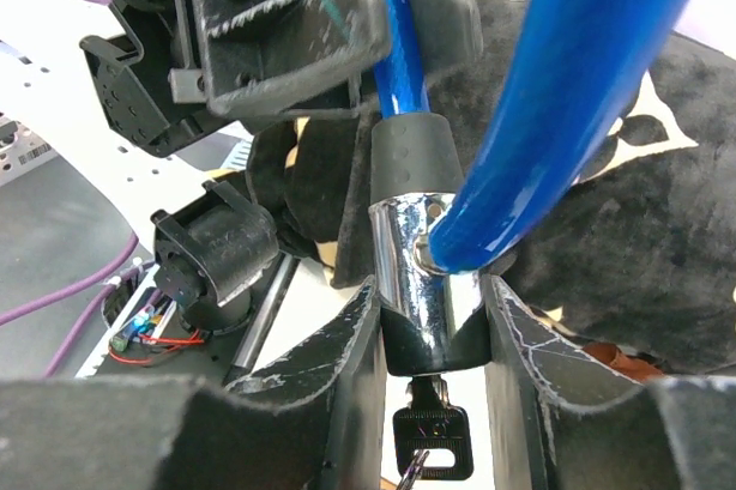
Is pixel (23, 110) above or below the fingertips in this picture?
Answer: Above.
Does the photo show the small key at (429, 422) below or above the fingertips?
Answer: Below.
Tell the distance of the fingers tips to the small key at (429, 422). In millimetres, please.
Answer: Around 42 millimetres.
